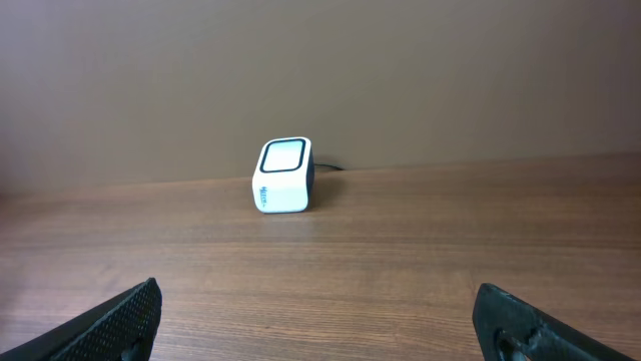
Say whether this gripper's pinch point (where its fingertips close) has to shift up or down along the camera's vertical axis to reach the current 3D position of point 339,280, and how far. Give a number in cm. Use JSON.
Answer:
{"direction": "down", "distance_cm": 8.1}

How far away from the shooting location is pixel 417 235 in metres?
0.43

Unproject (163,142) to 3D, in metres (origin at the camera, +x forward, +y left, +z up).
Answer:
(0.700, 0.332, 0.079)

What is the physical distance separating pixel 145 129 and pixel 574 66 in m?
0.80

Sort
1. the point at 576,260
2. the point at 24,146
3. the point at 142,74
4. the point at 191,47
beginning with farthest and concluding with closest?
the point at 24,146
the point at 142,74
the point at 191,47
the point at 576,260

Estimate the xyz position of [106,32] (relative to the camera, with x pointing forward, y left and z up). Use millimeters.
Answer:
(609, 399, 278)

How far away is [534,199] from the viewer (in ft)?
1.51

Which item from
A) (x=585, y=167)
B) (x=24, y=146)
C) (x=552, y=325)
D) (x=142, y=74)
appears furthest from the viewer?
(x=24, y=146)

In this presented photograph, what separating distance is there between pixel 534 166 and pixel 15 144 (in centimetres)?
112.1

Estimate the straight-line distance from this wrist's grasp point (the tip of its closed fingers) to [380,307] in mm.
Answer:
261

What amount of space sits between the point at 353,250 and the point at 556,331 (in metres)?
0.36

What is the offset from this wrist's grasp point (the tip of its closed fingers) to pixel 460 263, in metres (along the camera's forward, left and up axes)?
(0.274, -0.163, -0.061)

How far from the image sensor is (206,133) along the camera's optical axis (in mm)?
671

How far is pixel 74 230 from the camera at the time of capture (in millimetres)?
592

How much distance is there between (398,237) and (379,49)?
1.027ft

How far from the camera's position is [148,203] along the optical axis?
2.142ft

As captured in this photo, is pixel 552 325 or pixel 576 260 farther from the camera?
pixel 576 260

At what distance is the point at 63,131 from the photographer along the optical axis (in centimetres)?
73.2

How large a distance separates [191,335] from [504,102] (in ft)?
1.87

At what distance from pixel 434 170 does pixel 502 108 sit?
152 mm

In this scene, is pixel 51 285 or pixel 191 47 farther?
pixel 191 47

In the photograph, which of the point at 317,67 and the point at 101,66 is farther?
the point at 101,66

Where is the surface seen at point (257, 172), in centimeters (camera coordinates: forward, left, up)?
(54.2, 9.9, 1.1)

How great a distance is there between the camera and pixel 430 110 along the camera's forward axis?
57.2 centimetres

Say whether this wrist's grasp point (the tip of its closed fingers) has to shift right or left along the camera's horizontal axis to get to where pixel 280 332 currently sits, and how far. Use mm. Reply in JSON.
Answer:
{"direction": "left", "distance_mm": 36}

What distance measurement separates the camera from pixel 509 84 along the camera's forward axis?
0.53 meters

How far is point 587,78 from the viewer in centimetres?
50.6
